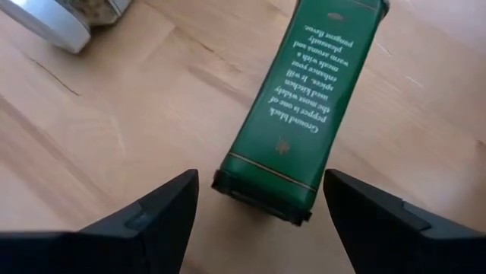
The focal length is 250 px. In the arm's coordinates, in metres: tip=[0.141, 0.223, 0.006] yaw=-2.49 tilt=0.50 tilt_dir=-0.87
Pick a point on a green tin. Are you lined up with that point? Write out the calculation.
Green tin: pixel (269, 174)
Going straight down, the gripper lands at: (265, 180)
Gap right in the picture ≈ -0.002 m
Gap up in the picture ≈ 0.003 m
Picture right, in the arm's axes = (cos(yaw), sin(yaw)) = (cos(-2.49), sin(-2.49)) = (-0.795, -0.606)
Picture up, in the arm's axes = (-sin(yaw), cos(yaw)) = (0.606, -0.795)
Move = gap right × picture right + gap up × picture up = -0.002 × (-0.795, -0.606) + 0.003 × (0.606, -0.795) = (0.003, -0.001) m
New position = tip + move = (0.141, 0.223) + (0.003, -0.001) = (0.144, 0.222) m
Length of the move = √(0.003² + (-0.001)²) = 0.003 m
Lined up (within 0.02 m)? 0.003 < 0.02, so yes
